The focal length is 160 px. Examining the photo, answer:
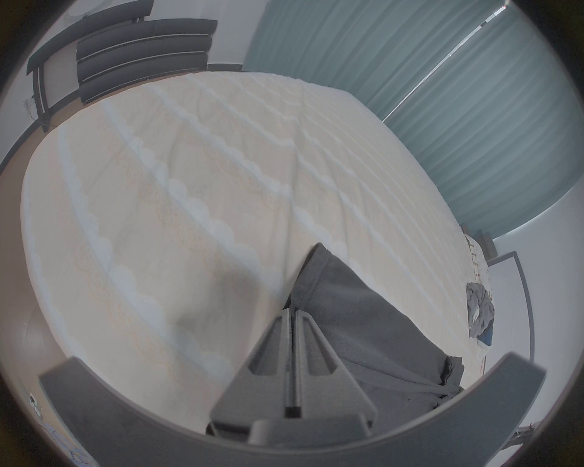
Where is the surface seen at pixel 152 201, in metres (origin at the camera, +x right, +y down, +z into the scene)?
(-0.110, -0.026, 0.100)

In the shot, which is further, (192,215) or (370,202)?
(370,202)

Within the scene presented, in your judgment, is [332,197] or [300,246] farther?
[332,197]

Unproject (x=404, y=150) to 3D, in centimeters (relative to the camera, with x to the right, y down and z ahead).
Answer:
(69.3, -50.6, 76.0)

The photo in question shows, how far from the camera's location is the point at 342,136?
1.058 feet

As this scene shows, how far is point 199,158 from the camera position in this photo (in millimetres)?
138

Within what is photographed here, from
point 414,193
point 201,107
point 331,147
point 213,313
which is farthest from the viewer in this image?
point 414,193

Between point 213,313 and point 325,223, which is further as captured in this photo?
point 325,223

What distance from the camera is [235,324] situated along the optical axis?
0.320ft

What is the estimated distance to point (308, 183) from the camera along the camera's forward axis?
0.19m

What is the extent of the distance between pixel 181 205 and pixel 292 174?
12.5 centimetres

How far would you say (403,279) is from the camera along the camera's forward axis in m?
0.21

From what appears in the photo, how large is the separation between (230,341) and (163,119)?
243 mm

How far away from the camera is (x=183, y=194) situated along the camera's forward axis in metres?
0.12

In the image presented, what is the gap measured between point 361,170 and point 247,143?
0.717 feet

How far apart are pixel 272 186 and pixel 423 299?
31.8cm

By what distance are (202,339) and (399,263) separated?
0.27 m

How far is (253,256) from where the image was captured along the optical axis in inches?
4.92

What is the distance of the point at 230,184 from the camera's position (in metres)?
0.14

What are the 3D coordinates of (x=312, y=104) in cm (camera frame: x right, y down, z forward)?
(5.9, -34.3, 34.8)

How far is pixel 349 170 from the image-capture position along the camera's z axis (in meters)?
0.26

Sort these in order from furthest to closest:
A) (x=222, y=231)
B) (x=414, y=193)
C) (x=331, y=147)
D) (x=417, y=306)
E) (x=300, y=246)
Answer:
(x=414, y=193), (x=331, y=147), (x=417, y=306), (x=300, y=246), (x=222, y=231)

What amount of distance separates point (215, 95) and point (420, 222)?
20.69 inches
